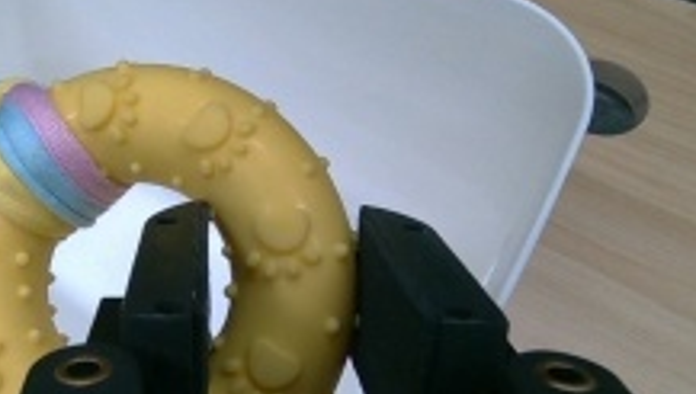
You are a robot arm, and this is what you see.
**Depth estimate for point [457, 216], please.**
32.4 centimeters

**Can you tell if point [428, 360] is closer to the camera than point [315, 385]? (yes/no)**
yes

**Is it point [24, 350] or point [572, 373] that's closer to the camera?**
point [572, 373]

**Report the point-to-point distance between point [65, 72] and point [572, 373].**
34.7 centimeters

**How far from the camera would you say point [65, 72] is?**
36.2 centimeters

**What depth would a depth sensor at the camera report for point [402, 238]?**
9.6 centimeters

